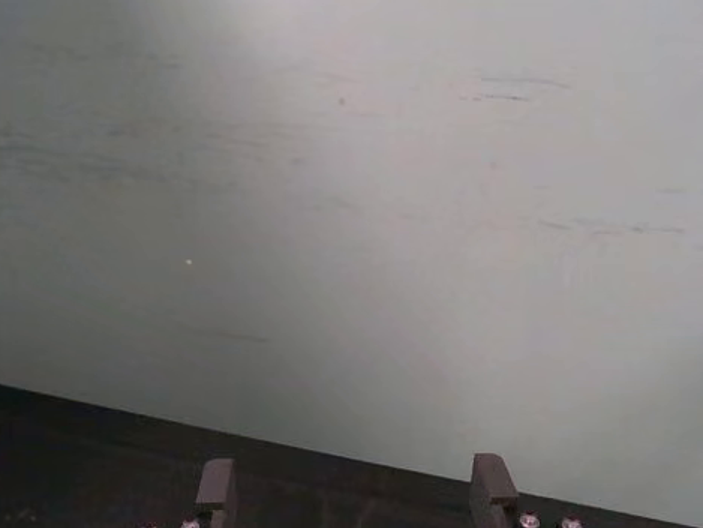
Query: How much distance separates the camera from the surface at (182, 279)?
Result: Around 74.7 cm.
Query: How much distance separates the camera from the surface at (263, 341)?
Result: Around 74.8 cm.
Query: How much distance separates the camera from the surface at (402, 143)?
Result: Around 66.0 cm.
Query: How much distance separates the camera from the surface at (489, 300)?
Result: Around 68.7 cm.
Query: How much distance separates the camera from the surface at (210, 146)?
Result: Around 69.8 cm.
